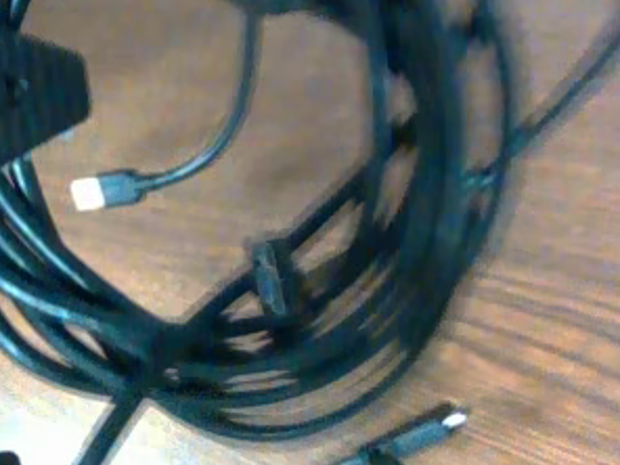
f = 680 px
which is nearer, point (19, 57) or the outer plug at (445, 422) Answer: point (19, 57)
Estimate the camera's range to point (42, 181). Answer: 39.0 centimeters
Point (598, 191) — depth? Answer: 26.6 centimeters
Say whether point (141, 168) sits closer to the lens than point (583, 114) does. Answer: nope
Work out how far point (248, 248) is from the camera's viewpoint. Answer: 31.5 centimeters
